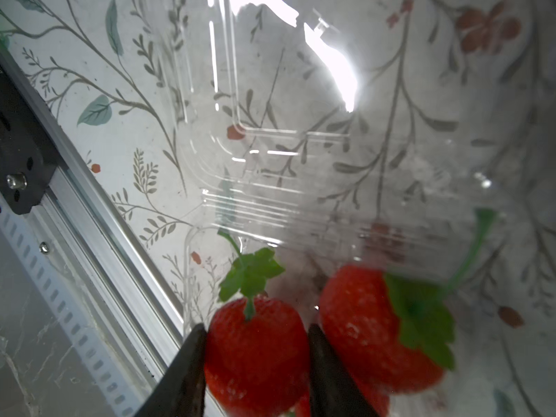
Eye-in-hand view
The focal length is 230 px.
The gap between the jaw tips and the strawberry at (257, 351) is about 0.02 m.
To point right at the berry at (359, 319), I need to shift 0.03 m to the right and 0.02 m up.
